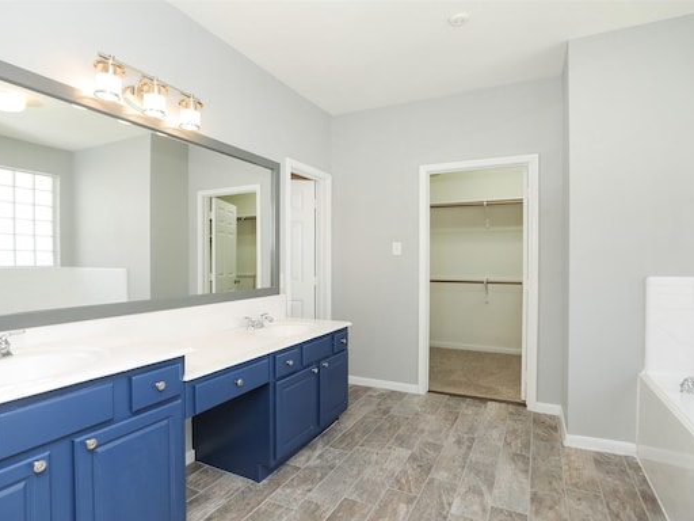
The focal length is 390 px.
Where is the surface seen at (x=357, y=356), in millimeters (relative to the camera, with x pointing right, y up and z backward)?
(91, -951, -3945)

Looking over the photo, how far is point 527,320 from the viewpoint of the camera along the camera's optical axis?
3.39 m

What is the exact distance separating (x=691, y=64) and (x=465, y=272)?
3.20 m

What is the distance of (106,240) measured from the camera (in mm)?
1846

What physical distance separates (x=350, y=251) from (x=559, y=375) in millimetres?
2056

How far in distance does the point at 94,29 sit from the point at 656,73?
125 inches

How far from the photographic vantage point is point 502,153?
3.41 metres

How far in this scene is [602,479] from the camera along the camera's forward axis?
2327 mm

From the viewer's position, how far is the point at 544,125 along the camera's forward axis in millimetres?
3288

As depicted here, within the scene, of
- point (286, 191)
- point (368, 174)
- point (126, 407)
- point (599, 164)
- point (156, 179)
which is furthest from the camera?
point (368, 174)

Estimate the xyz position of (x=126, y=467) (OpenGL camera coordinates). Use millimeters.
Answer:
(-803, -752, -1384)

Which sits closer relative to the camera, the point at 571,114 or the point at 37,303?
the point at 37,303

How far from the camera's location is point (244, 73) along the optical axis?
274 centimetres

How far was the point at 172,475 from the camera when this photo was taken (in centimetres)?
156

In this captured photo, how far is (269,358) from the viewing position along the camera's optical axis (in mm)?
2153

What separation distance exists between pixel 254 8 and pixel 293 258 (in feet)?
7.04

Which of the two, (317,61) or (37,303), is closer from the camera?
(37,303)

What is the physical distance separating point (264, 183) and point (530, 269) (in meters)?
2.26

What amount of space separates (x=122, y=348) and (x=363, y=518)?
54.2 inches

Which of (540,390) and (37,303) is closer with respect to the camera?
(37,303)

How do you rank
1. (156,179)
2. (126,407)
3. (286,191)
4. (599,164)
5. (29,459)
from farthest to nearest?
(286,191) > (599,164) > (156,179) > (126,407) > (29,459)

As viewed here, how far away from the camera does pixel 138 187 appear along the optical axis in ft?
6.63

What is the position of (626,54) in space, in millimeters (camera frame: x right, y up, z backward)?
(1751, 1292, -2609)
